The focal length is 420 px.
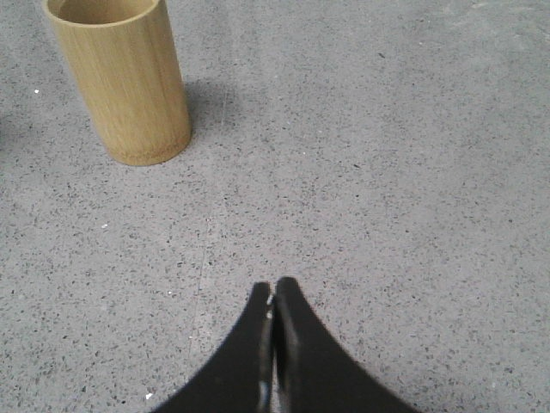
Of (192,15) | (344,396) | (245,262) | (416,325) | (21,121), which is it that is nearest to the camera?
(344,396)

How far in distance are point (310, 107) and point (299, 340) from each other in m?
0.36

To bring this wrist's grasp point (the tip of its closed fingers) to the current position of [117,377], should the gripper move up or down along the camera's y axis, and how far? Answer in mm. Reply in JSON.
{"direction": "down", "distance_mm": 77}

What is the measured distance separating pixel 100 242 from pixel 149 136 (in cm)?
9.0

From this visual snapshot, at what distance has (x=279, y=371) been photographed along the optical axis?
97mm

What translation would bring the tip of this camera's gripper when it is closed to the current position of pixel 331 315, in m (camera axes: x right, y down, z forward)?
(0.036, 0.047, 0.166)

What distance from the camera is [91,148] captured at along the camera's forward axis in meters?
0.38

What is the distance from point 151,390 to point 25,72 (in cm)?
36.2

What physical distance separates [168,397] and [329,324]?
0.11 metres

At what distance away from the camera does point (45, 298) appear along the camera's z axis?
288 millimetres

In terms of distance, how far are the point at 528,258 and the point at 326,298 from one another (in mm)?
154

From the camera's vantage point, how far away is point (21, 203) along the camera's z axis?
33.7cm

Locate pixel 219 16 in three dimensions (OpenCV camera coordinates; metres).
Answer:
(-0.065, -0.221, 0.523)

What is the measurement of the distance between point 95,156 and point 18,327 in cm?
15.3

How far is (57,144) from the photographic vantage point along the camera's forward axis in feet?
1.24

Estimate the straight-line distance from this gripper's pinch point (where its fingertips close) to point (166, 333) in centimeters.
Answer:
18.1

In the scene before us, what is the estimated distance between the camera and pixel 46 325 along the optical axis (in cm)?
27.6

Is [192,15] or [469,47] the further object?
[192,15]

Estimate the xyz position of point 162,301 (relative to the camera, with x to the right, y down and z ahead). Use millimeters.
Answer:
(-74, 71, 287)

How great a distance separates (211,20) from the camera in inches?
20.42

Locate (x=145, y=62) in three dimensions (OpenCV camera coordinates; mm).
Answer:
(-87, -92, 293)

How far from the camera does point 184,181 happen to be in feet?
1.16

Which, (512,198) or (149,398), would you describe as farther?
(512,198)

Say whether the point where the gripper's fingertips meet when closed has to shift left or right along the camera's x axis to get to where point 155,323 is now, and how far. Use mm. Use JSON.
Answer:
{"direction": "left", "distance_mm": 79}

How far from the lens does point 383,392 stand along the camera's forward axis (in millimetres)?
65

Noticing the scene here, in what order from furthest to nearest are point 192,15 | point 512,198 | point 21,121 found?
point 192,15
point 21,121
point 512,198

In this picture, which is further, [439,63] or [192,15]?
[192,15]
